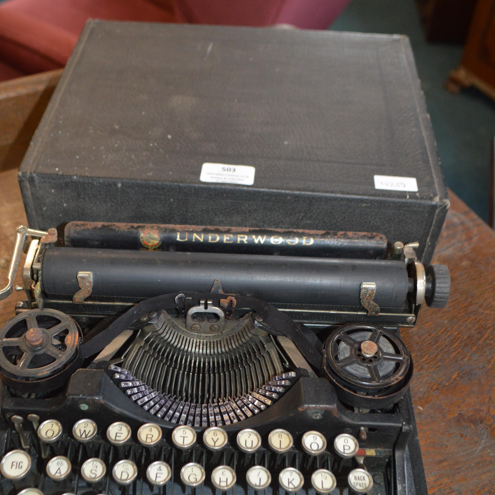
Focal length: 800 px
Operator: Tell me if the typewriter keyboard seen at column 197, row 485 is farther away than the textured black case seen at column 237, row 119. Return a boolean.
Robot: false
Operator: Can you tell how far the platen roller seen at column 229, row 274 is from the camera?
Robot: 0.511 m
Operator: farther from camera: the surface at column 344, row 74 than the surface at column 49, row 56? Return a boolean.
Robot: false
